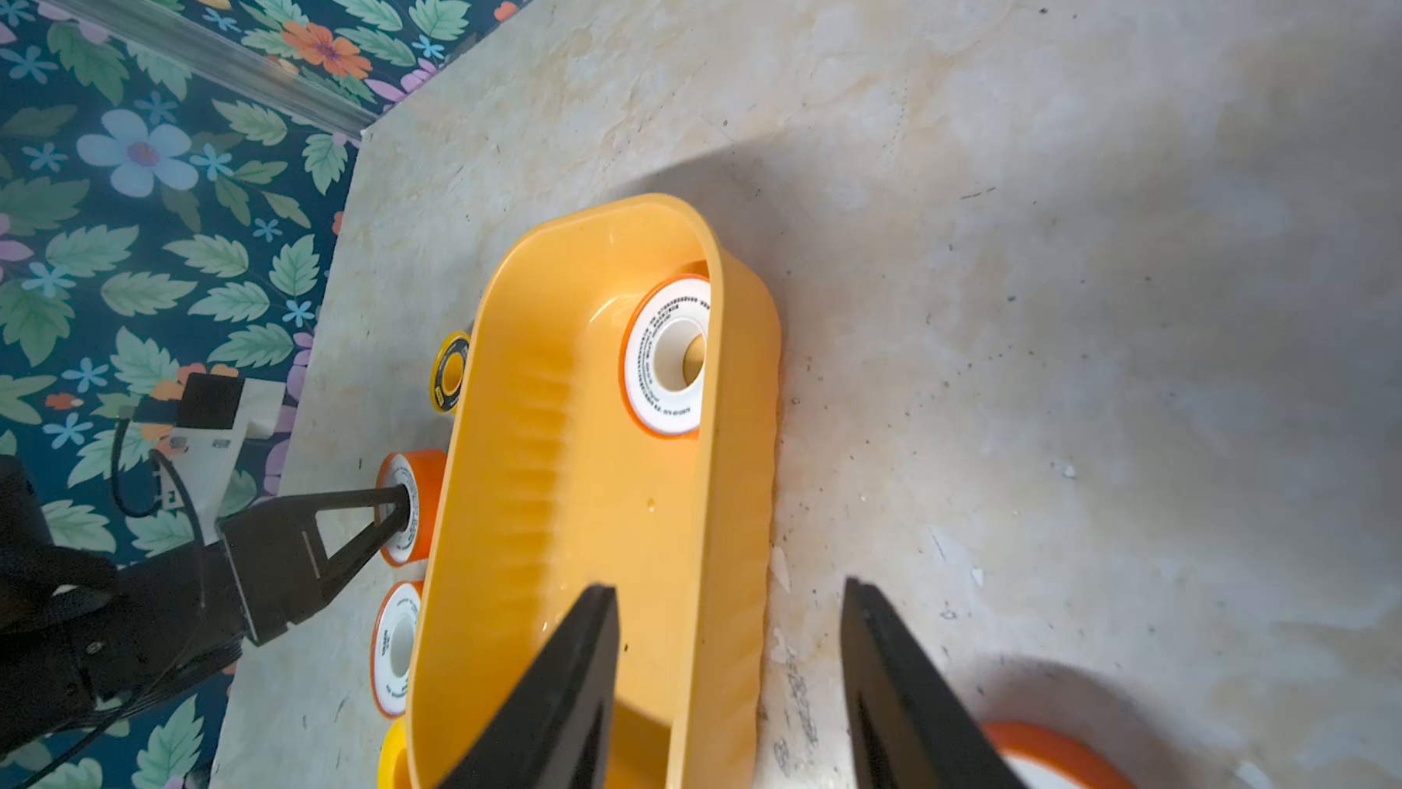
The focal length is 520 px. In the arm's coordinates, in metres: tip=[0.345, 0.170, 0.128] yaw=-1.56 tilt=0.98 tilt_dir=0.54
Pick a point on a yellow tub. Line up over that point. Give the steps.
Yellow tub: pixel (578, 501)
Going straight down, the gripper lands at: (916, 567)
Offset right in the image ≈ -0.173 m
Offset up in the image ≈ 0.021 m
Image right, in the arm's axes = (cos(yaw), sin(yaw)) = (cos(-1.56), sin(-1.56)) = (0.011, -1.000)
Image up, in the arm's axes = (-sin(yaw), cos(yaw)) = (1.000, 0.011)
Move = offset right × image right + offset up × image up = -0.173 × (0.011, -1.000) + 0.021 × (1.000, 0.011) = (0.019, 0.173) m
Goal = tip + move = (0.345, 0.170) + (0.019, 0.173) = (0.364, 0.343) m
Distance to move = √(0.019² + 0.173²) = 0.174 m
Lined up already (within 0.02 m)? 0.174 ≥ 0.02, so no
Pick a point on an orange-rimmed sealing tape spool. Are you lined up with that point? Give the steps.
Orange-rimmed sealing tape spool: pixel (413, 469)
Going straight down, the gripper lands at: (916, 567)
Offset right in the image ≈ -0.295 m
Offset up in the image ≈ 0.037 m
Image right, in the arm's axes = (cos(yaw), sin(yaw)) = (cos(-1.56), sin(-1.56)) = (0.011, -1.000)
Image up, in the arm's axes = (-sin(yaw), cos(yaw)) = (1.000, 0.011)
Move = offset right × image right + offset up × image up = -0.295 × (0.011, -1.000) + 0.037 × (1.000, 0.011) = (0.034, 0.295) m
Goal = tip + move = (0.345, 0.170) + (0.034, 0.295) = (0.379, 0.465) m
Distance to move = √(0.034² + 0.295²) = 0.297 m
Lined up (within 0.02 m)? 0.297 ≥ 0.02, so no
